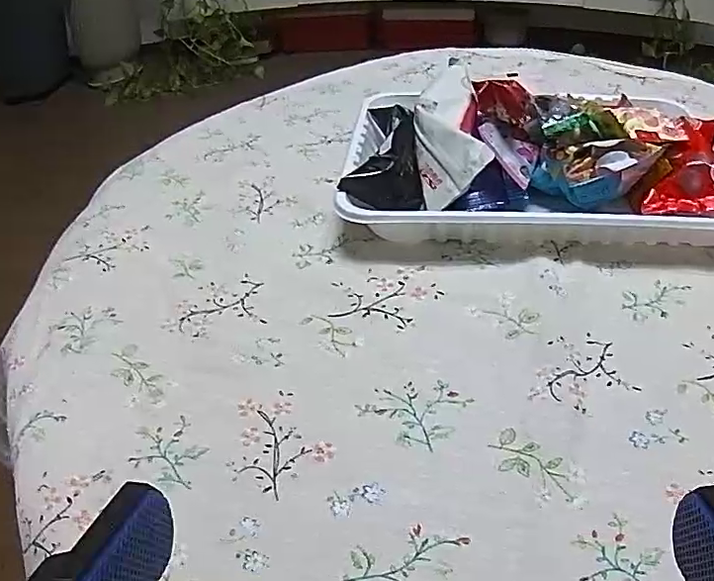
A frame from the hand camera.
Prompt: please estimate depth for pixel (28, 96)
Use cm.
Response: Estimated at 220.5 centimetres.

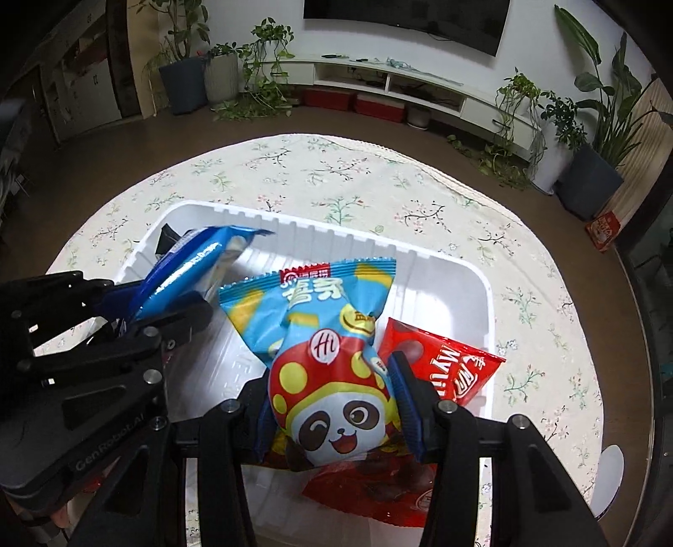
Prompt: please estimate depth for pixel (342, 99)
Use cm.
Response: Estimated at 151.3 centimetres.

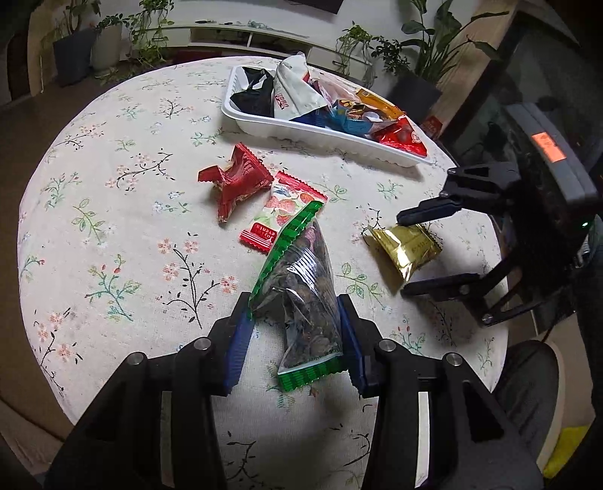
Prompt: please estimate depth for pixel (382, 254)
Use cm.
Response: Estimated at 19.8 centimetres.

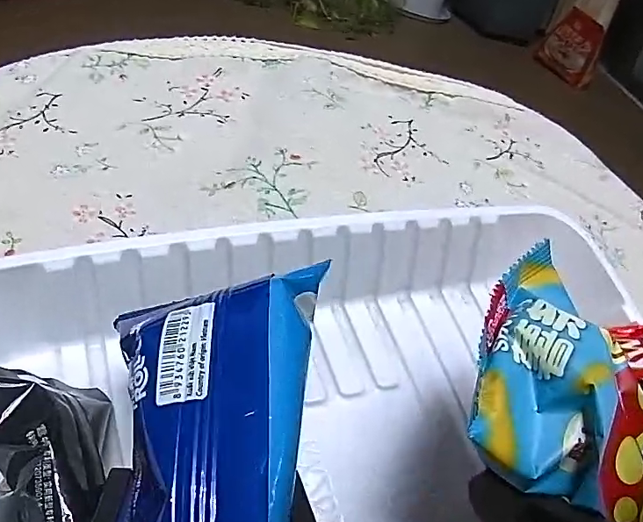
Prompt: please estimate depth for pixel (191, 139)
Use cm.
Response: Estimated at 27.5 centimetres.

